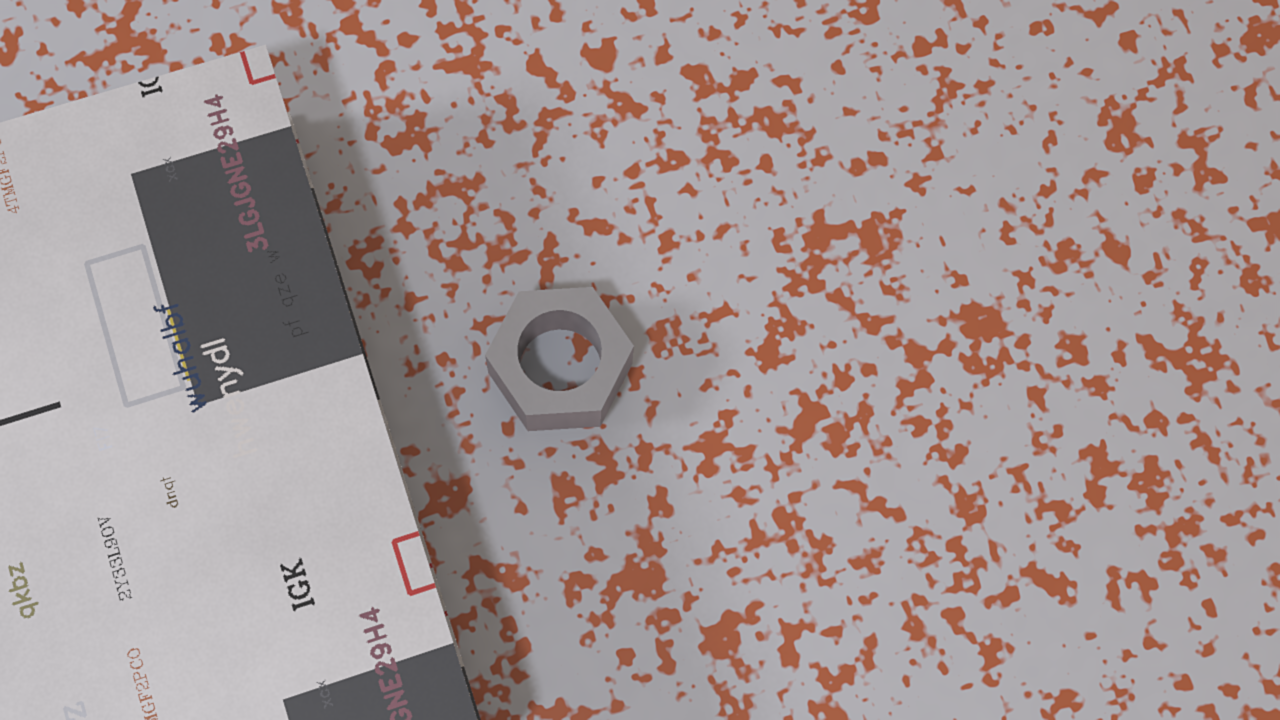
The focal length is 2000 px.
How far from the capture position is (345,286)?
414mm

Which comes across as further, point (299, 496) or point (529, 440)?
point (529, 440)

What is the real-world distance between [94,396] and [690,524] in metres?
0.12

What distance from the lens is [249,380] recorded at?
1.217ft

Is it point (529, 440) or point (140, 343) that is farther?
point (529, 440)

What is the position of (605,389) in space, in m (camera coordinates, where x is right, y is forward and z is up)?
(-0.007, 0.395, -0.006)

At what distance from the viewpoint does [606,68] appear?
1.406 feet

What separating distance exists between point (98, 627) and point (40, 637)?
0.01 meters

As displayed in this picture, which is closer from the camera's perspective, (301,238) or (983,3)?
(301,238)

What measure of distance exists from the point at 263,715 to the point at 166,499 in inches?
1.72

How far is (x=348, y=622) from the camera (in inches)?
14.14

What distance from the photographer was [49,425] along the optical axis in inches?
14.47

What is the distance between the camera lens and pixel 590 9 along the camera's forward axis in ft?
1.42

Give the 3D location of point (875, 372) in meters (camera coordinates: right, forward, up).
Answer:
(0.049, 0.412, -0.003)

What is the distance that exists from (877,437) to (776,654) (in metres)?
0.05

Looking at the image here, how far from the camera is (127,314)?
0.37 m

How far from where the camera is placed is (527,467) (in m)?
0.40

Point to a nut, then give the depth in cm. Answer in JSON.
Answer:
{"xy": [547, 317], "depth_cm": 40.3}
